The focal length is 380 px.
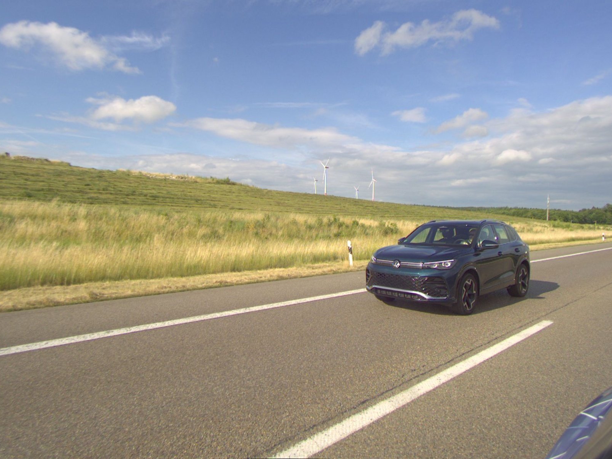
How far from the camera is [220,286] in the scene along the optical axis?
9678 millimetres

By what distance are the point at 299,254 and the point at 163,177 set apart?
66.5 metres

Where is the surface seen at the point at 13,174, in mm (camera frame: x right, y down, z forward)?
(-34183, -6200, 42744)

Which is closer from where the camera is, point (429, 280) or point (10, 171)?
point (429, 280)

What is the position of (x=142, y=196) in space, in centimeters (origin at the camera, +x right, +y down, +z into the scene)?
(-1884, -369, 4295)

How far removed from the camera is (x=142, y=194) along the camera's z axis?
142ft

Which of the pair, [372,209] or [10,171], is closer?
[10,171]

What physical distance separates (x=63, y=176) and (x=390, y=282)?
176 ft

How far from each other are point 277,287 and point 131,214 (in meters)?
21.8

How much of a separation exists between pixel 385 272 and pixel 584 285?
658 cm

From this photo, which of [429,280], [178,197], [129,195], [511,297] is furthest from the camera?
[178,197]

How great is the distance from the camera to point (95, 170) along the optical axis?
62.9 m

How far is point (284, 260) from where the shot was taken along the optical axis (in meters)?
15.8

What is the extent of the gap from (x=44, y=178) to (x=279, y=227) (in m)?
31.0

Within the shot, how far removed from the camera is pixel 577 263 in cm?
1629

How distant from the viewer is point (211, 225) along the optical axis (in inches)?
1208

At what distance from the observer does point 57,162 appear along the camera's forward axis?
231ft

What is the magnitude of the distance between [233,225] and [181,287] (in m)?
22.7

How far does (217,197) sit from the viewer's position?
5262 cm

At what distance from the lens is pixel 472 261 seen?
6782mm

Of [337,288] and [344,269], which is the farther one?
[344,269]

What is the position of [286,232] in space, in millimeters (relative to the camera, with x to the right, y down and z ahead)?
(-1703, 227, 32287)

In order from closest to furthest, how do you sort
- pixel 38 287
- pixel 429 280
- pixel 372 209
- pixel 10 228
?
pixel 429 280, pixel 38 287, pixel 10 228, pixel 372 209
